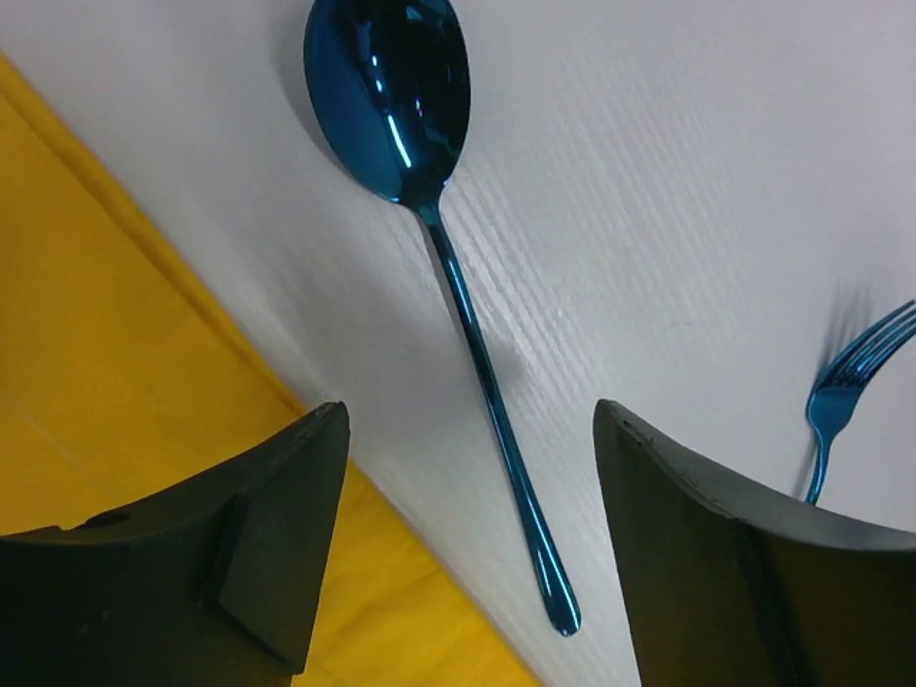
| TCP lateral offset to the spoon (inches) | left by 0.7 |
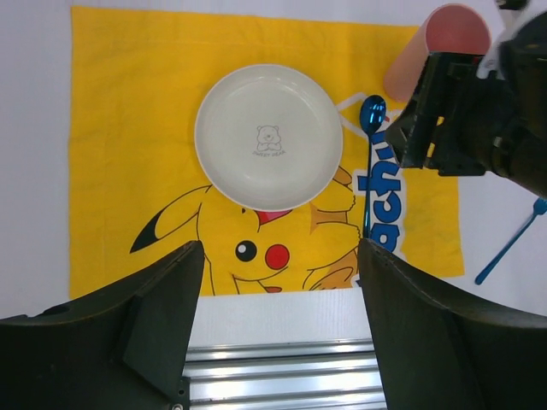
| TCP lateral offset to the white plate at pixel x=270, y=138 (inches) | left by 0.6 |
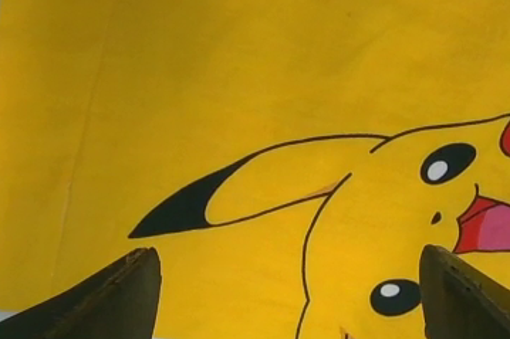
| TCP lateral offset to the yellow cloth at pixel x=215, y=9 (inches) | left by 1.2 |
